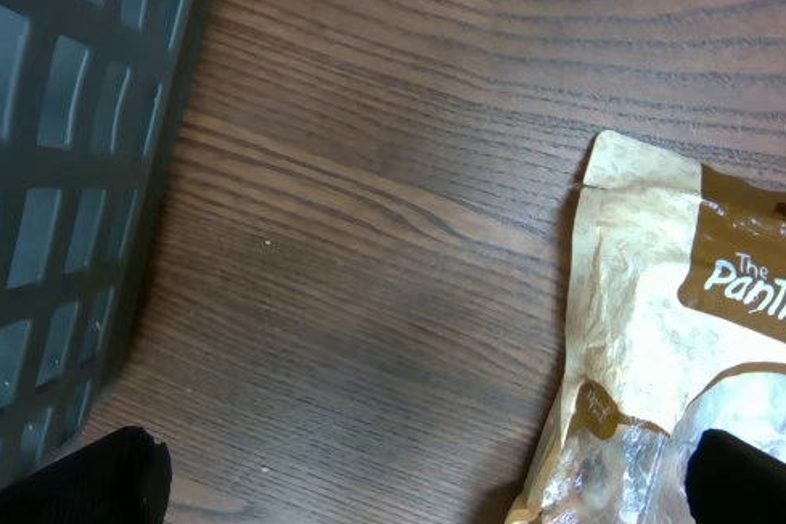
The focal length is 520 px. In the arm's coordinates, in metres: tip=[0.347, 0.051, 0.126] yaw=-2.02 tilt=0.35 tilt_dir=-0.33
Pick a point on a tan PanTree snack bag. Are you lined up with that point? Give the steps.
Tan PanTree snack bag: at (746, 286)
Spot straight below the gripper: (420, 320)
Gap right in the image: about 0.121 m
Gap up in the image: about 0.021 m
Image right, in the arm's axes = (cos(yaw), sin(yaw)) = (cos(-2.02), sin(-2.02)) = (-0.434, -0.901)
Image up, in the arm's axes = (-sin(yaw), cos(yaw)) = (0.901, -0.434)
Move = gap right * image right + gap up * image up = 0.121 * (-0.434, -0.901) + 0.021 * (0.901, -0.434) = (-0.034, -0.118) m
New position = tip + move = (0.347, 0.051) + (-0.034, -0.118) = (0.313, -0.067) m
Distance to move = sqrt((-0.034)^2 + (-0.118)^2) = 0.123 m
Lined up (within 0.02 m)? 0.123 >= 0.02, so no
